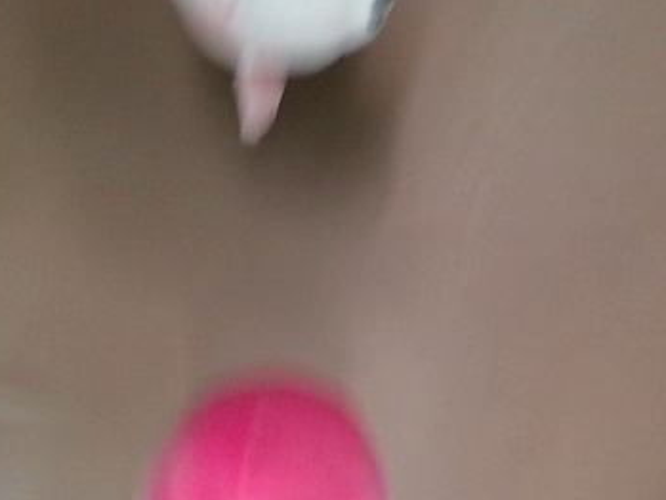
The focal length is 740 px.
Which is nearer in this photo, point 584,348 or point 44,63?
point 44,63

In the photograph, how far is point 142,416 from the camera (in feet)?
3.072

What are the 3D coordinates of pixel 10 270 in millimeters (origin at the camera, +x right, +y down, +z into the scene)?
(-330, 23, 800)

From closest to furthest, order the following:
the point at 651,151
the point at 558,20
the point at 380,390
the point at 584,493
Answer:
the point at 558,20 < the point at 651,151 < the point at 380,390 < the point at 584,493

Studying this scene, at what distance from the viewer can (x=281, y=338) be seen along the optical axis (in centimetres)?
79.0

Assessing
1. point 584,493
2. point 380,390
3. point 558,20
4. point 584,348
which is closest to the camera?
point 558,20

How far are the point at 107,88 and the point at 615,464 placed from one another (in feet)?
2.191

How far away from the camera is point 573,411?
779 millimetres

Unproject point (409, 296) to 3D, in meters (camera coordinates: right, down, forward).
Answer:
(0.074, 0.046, 0.714)

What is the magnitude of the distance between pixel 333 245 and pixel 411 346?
0.483 ft

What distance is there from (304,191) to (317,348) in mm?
202

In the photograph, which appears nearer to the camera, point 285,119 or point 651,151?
point 651,151

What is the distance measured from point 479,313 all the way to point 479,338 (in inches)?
1.39

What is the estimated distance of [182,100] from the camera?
0.623 meters

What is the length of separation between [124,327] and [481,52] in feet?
1.616

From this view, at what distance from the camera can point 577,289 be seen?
0.664 meters

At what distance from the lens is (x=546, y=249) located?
2.107 feet

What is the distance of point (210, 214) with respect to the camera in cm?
69.6

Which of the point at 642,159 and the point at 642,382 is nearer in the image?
the point at 642,159

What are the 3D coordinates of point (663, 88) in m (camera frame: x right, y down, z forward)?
(0.239, -0.117, 0.530)

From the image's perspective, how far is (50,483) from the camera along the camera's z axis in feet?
3.608

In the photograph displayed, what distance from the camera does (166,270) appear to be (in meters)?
0.755

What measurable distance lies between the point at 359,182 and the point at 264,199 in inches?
3.55
